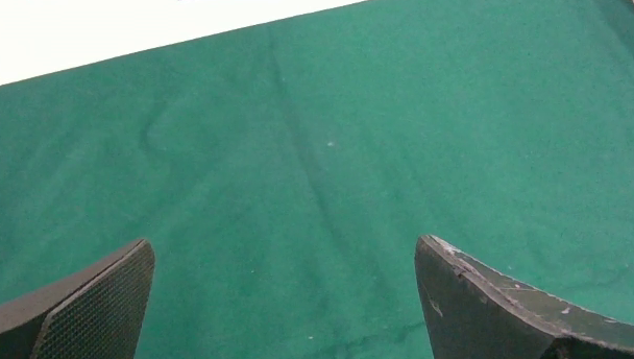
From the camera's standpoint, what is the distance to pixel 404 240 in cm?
34.8

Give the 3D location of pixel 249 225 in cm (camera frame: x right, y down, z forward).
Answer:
(-5.3, 3.6, 34.8)

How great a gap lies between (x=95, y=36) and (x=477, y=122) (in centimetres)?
36.6

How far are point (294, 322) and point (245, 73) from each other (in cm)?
22.5

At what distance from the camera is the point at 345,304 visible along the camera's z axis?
1.064 feet

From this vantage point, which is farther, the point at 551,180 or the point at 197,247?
the point at 551,180

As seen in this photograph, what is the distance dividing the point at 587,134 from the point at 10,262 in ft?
1.57

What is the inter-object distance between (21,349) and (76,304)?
20 millimetres

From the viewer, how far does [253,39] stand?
0.43 meters

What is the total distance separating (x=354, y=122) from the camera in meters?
0.39

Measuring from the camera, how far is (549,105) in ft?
1.34

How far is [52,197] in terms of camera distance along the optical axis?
0.35 metres

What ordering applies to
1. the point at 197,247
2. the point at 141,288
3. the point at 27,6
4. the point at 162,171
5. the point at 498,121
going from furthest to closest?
the point at 27,6, the point at 498,121, the point at 162,171, the point at 197,247, the point at 141,288

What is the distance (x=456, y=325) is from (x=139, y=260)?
0.09m

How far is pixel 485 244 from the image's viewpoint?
0.35 m

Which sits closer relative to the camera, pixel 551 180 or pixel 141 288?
pixel 141 288

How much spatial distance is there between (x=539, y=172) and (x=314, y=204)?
185 mm

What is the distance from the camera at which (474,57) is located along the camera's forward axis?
428 mm

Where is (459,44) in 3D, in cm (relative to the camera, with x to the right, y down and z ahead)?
(13.2, -12.6, 43.4)

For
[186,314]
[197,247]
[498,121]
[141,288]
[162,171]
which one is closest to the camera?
[141,288]

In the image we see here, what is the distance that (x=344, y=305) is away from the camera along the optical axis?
0.32 metres

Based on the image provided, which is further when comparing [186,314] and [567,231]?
[567,231]

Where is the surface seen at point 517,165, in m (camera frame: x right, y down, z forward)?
(0.163, -0.011, 0.380)
